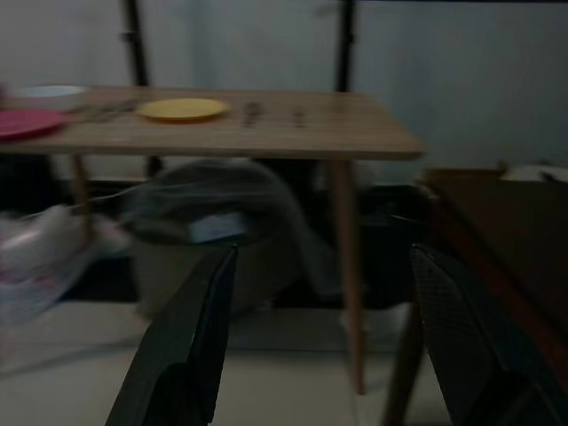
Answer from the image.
1. How far does the camera sit from the spot at pixel <530, 388>?
6.2 cm
2. From this vantage point, how far off is the spot at pixel <316, 385>?
94.0 cm
3. Depth reading at the spot at pixel <69, 93>?
83.0 cm
4. What is the distance between the spot at pixel <502, 272> and the spot at pixel <27, 314>, measured point to point?
132.0 cm
5. Depth check: which is nearer the camera, the spot at pixel <435, 218> or the spot at pixel <27, 314>?
The spot at pixel <435, 218>
